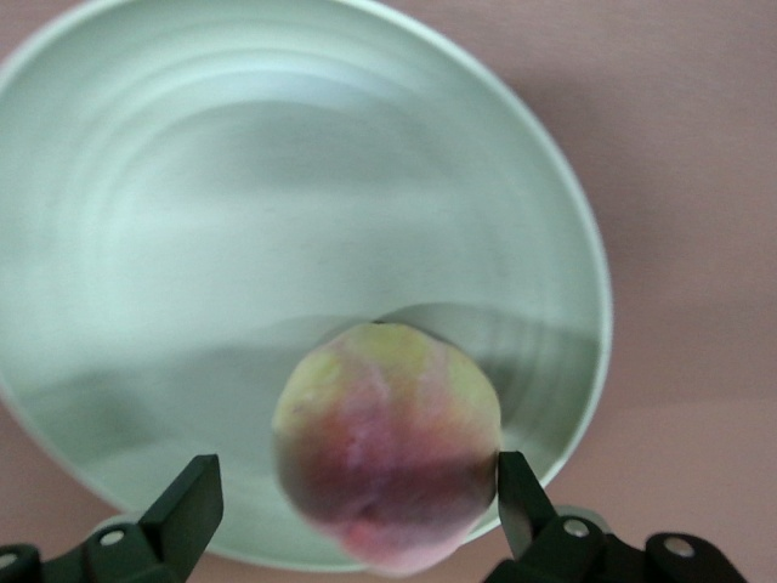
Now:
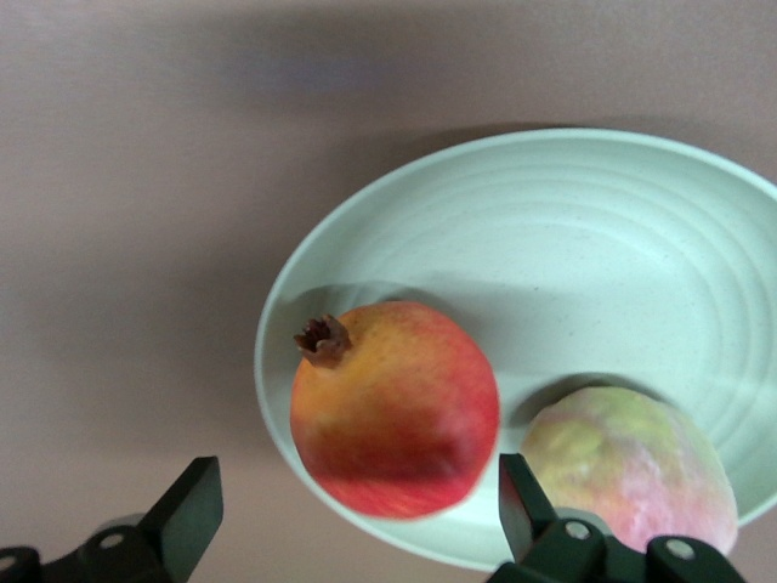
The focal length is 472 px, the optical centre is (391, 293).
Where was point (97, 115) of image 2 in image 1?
out of view
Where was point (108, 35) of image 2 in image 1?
out of view
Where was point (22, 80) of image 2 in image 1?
out of view
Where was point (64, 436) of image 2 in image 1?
out of view
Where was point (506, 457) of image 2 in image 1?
on the gripper
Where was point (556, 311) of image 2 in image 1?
[302, 235]
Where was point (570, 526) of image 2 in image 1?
on the gripper
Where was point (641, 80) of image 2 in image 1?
out of view
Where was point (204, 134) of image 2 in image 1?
out of view
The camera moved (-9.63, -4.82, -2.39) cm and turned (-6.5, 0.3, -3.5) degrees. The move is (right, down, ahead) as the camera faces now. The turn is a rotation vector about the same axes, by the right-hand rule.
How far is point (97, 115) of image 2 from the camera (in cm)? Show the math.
In image 1: out of view, so can't triangulate
Estimated depth ≈ 17.2 cm
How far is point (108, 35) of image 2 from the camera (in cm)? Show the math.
In image 1: out of view, so can't triangulate
Estimated depth ≈ 15.7 cm
